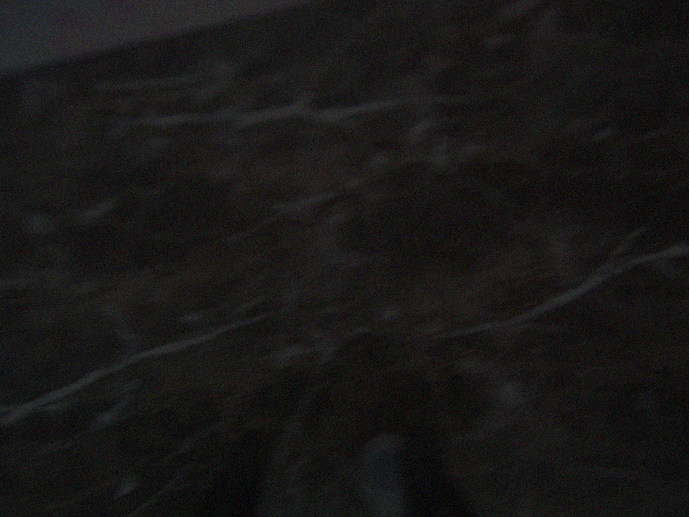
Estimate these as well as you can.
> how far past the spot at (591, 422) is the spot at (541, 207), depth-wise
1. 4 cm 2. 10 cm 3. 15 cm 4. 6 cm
1
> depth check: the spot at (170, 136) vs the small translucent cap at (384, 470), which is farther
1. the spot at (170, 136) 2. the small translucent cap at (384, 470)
1
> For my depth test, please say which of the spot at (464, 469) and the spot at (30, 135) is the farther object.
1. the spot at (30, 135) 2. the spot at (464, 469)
1
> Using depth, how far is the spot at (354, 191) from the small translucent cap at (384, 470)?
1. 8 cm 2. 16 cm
2
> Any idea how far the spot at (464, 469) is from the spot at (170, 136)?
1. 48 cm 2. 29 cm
2
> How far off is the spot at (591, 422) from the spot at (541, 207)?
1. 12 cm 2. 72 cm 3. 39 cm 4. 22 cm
1
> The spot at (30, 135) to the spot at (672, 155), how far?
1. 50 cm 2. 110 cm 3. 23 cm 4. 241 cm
1
